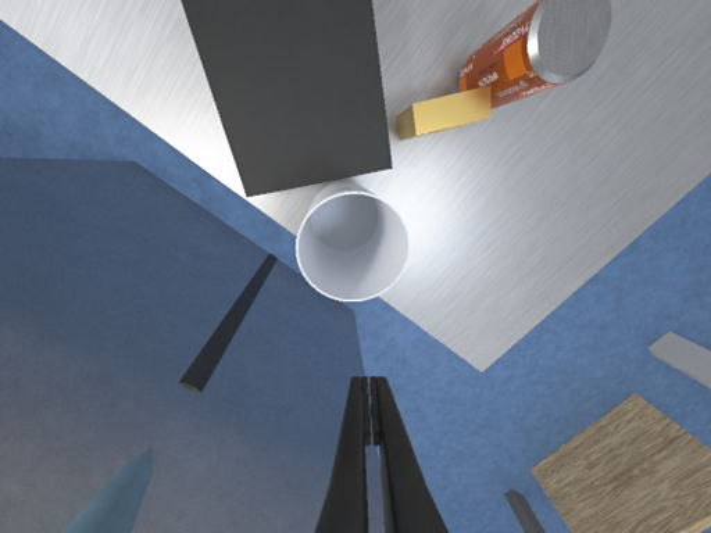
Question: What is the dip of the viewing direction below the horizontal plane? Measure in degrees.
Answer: Approximately 69°

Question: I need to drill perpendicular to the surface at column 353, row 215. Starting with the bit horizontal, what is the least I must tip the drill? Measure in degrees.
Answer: Approximately 90°

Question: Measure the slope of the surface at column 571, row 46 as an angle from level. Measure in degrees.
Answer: Approximately 0°

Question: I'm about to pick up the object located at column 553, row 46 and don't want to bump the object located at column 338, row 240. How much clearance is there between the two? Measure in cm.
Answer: Approximately 15.3 cm

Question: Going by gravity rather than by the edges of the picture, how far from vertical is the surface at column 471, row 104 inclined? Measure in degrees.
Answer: Approximately 90°

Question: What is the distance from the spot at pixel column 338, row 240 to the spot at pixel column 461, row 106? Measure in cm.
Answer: Approximately 20.5 cm

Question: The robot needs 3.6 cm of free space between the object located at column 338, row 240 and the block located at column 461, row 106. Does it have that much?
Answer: Yes

